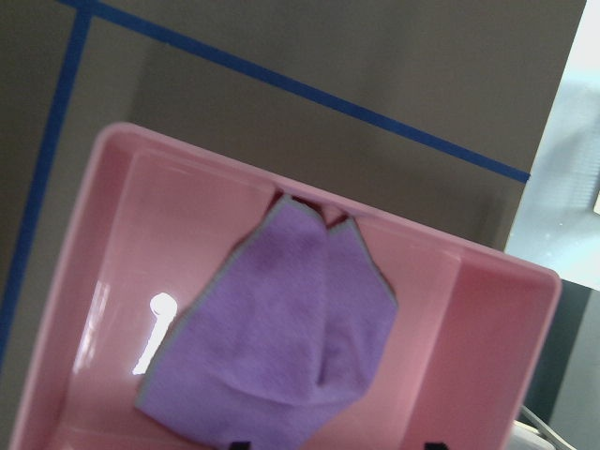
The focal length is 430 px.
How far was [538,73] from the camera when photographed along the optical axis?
404 mm

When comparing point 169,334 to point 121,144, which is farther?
point 169,334

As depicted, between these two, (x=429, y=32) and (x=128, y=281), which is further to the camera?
(x=429, y=32)

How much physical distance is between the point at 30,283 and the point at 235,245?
14.9 cm

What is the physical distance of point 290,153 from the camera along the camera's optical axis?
1.151 feet

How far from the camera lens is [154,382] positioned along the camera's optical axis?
341 millimetres

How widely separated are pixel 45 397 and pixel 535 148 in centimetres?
44.5

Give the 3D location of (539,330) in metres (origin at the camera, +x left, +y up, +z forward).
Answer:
(-0.173, -0.078, 0.315)

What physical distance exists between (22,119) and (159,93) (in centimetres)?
9.3

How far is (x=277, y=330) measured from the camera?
352 mm

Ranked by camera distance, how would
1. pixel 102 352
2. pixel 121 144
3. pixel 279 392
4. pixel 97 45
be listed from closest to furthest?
pixel 121 144
pixel 97 45
pixel 102 352
pixel 279 392

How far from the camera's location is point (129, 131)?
0.220 m

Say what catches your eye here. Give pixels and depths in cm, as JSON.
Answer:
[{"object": "purple cloth", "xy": [282, 348], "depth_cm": 35.5}, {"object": "pink tray", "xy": [113, 235], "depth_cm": 31.7}]

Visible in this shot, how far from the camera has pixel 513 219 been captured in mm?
422

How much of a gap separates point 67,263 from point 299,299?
18.1 cm

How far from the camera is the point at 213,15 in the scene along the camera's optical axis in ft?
1.048

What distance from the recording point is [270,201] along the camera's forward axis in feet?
1.148

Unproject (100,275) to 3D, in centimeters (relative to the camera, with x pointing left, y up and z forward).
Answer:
(14.7, -3.8, 31.7)
